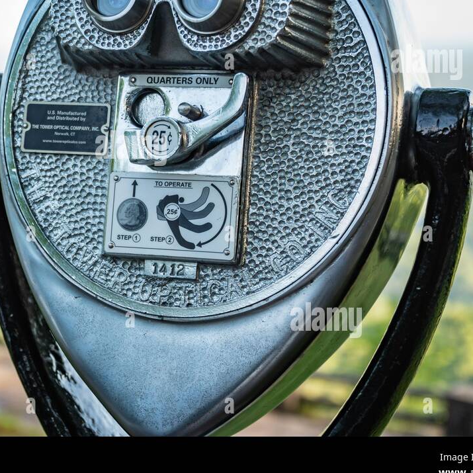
The real width of the coin slot lever at pixel (x=183, y=134) is roughly 1.3 inches.
Along its longest axis, the coin slot lever at pixel (x=183, y=134) measures 3.9 inches.
